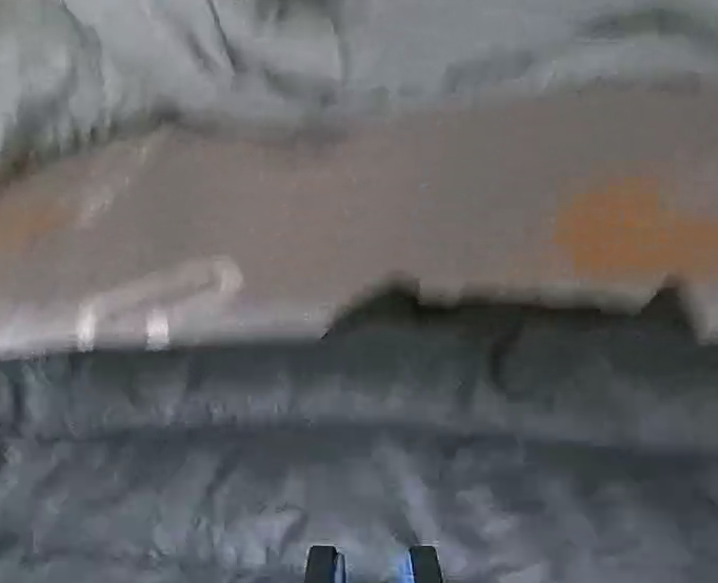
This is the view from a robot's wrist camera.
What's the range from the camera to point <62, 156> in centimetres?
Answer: ~76.6 cm
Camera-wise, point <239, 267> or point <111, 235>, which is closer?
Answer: point <239, 267>
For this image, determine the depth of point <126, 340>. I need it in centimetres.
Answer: ~41.3 cm
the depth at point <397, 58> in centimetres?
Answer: ~56.4 cm
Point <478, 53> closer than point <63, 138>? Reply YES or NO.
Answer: YES
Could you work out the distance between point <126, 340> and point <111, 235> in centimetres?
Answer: ~17.2 cm
